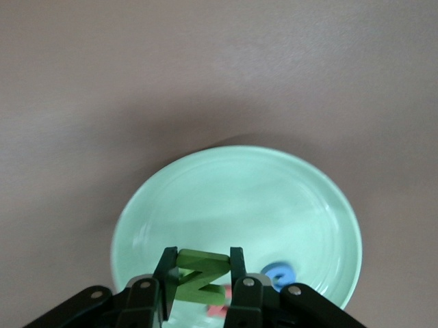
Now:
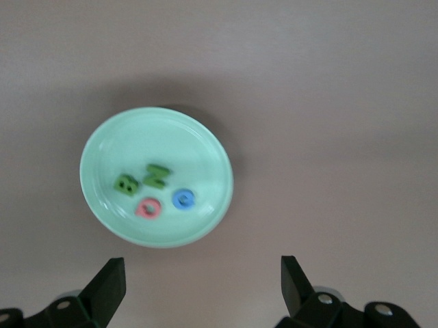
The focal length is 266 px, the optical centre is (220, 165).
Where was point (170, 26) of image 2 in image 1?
[209, 12]
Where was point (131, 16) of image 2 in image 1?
[145, 12]
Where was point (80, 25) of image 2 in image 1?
[71, 49]
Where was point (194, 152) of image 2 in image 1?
[283, 204]
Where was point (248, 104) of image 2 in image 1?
[358, 107]
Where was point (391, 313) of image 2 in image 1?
on the gripper
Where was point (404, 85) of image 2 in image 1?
out of view
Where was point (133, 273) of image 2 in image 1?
out of view
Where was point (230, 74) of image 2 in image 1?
[322, 65]
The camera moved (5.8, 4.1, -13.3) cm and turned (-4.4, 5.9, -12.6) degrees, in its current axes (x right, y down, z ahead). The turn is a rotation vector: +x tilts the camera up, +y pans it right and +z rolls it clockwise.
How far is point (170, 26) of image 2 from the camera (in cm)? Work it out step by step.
Same point in image 1: (209, 12)
Lens distortion: small
Corrected for the turn = (209, 12) rotated by (4.4, -5.9, 12.6) degrees = (218, -19)
Parallax in x = 218 − 170 = 48 px
Pixels from centre = 218 − 220 = -2 px
Depth = (focal length × move right − pixels from centre × move ahead) / parallax = (266 × 5.8 − (-2) × (-13.3)) / 48 = (1542.8 − 26.6) / 48 = 1516.2 / 48 = 31.6 cm
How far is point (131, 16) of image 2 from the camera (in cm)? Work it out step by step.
Same point in image 1: (145, 12)
Lens distortion: small
Corrected for the turn = (145, 12) rotated by (4.4, -5.9, 12.6) degrees = (151, -39)
Parallax in y = -39 − 16 = -55 px
Pixels from centre = -39 − 165 = -204 px
Depth = (focal length × move down − pixels from centre × move ahead) / parallax = (266 × 4.1 − (-204) × (-13.3)) / (-55) = (1090.6 − 2713.2) / (-55) = -1622.6 / (-55) = 29.5 cm
